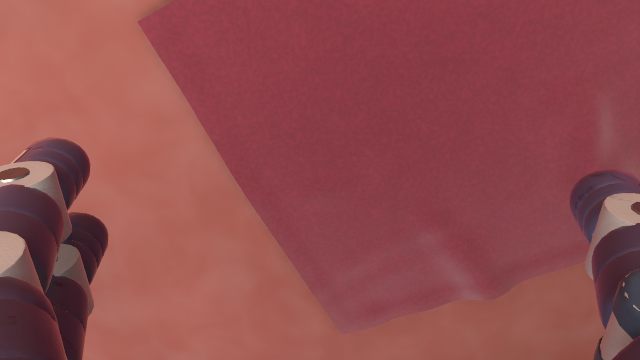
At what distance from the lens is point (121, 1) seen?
0.28m

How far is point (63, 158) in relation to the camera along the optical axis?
11.2cm

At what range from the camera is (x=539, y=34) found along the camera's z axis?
0.28 meters

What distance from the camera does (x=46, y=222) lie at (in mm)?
89

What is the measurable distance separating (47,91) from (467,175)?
0.30 m

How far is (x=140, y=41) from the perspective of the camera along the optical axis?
0.29 m

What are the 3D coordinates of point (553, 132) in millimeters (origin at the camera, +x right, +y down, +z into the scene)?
(158, -32, 306)

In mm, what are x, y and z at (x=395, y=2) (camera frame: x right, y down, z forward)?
(45, -107, 272)

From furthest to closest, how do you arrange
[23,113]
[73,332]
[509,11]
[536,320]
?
[536,320], [23,113], [509,11], [73,332]

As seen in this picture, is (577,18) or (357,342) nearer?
(577,18)

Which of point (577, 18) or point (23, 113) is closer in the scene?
point (577, 18)

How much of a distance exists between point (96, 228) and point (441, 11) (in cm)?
23.0

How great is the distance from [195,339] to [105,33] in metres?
0.28

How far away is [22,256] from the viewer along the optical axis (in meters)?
0.07

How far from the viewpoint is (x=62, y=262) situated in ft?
0.35

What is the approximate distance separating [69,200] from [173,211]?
9.94 inches

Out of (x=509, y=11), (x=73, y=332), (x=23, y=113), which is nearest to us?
(x=73, y=332)

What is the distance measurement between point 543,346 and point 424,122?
248 mm

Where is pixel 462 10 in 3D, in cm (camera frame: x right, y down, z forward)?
(8.6, -10.2, 27.3)

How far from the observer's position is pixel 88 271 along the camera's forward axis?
117mm

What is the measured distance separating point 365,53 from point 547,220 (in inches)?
7.36

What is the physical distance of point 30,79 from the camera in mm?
309
